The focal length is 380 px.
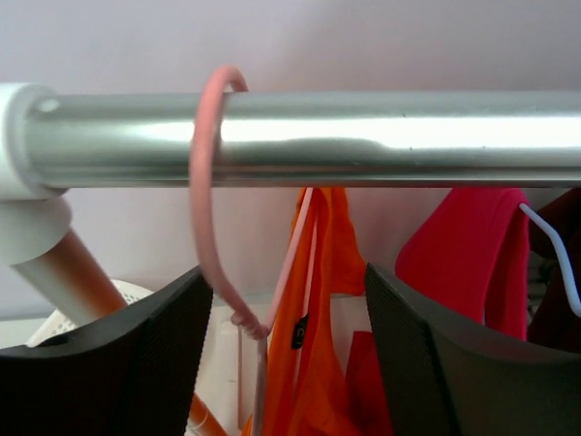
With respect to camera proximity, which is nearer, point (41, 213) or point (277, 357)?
point (41, 213)

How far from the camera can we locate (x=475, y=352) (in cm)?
6.5

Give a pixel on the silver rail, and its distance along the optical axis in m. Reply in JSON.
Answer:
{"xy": [366, 135], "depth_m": 0.072}

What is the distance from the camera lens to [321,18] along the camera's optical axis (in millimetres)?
311

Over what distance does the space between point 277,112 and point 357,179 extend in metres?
0.020

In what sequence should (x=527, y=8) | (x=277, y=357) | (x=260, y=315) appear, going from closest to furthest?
1. (x=277, y=357)
2. (x=527, y=8)
3. (x=260, y=315)

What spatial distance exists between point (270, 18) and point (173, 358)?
0.288 meters

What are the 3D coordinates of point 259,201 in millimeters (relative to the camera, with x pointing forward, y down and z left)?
(474, -21, 38)

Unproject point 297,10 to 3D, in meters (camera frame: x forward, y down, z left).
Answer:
(0.305, -0.167, -0.006)

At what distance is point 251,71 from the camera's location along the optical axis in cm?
34.1

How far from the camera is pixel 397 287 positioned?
11.5 cm

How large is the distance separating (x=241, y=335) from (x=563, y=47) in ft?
1.770

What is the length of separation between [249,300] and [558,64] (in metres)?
0.521

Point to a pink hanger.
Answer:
(209, 212)

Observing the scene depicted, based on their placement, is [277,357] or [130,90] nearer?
[277,357]

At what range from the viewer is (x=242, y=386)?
55.2 cm

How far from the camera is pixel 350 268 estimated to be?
469 mm

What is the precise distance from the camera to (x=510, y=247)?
231 mm

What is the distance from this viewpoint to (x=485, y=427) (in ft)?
0.203
